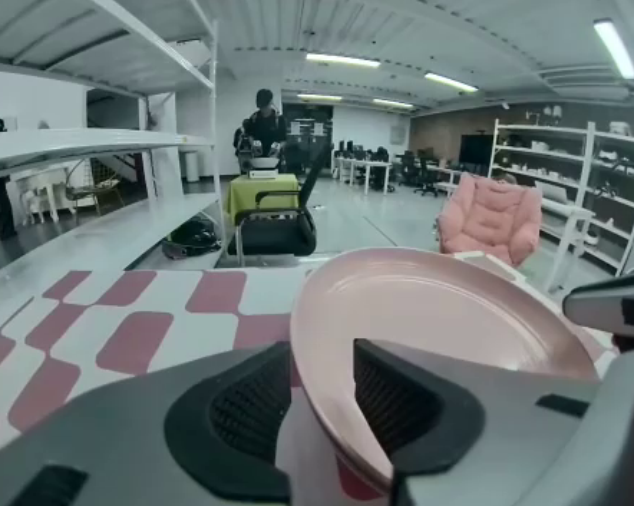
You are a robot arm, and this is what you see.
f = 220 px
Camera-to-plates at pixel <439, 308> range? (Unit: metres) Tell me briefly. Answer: 0.18 m, roughly.
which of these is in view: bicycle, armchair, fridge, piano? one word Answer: Armchair
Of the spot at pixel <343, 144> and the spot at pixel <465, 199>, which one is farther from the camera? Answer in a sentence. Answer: The spot at pixel <343, 144> is the farther one.
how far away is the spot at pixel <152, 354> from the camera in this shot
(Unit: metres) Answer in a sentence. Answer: The depth is 0.16 m.
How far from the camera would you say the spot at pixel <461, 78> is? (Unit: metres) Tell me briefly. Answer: About 3.29 m from the camera.
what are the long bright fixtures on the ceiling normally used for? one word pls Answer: Lighting
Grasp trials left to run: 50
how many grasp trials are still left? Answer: 50 grasp trials
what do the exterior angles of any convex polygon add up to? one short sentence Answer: They always add up to 360 degrees.
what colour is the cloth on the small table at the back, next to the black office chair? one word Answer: Green
